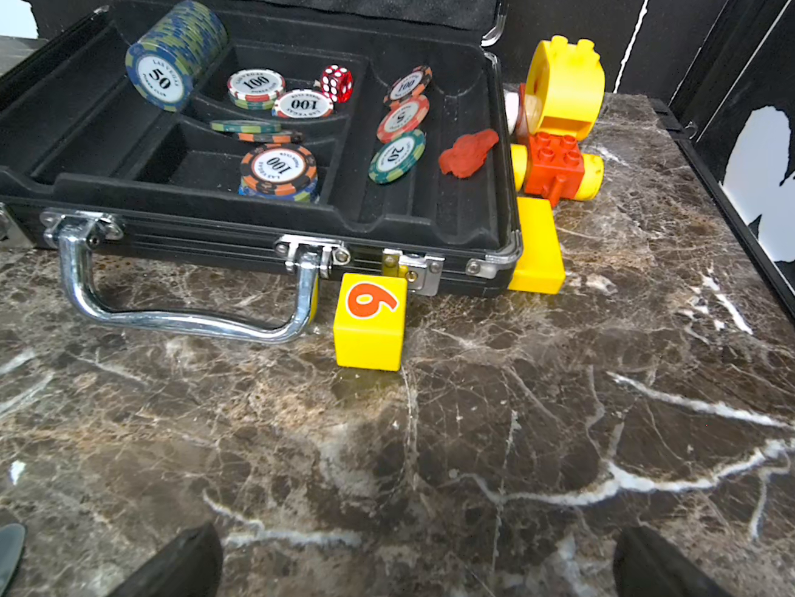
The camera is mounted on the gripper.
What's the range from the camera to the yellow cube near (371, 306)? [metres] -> 0.164
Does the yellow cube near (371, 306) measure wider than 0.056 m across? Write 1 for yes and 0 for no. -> 0
